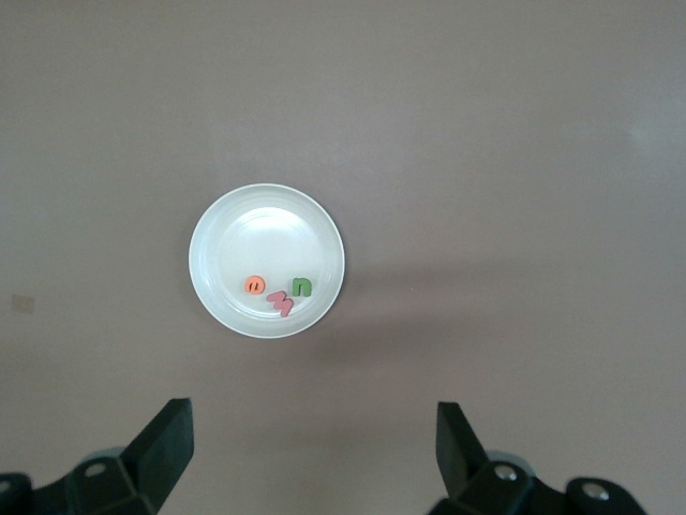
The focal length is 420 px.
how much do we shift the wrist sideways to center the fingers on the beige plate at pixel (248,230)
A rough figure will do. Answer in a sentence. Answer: Seen from the wrist camera, the beige plate is offset from the fingertips by 4 inches to the left.
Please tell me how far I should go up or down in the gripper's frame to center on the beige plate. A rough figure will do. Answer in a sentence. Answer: In the wrist view, the vertical jog that puts the tool tip in line with the beige plate is 2 inches up.
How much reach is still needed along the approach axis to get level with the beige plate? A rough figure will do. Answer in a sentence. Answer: Looking down the gripper's axis, the fingertips are behind the beige plate by 15 inches.
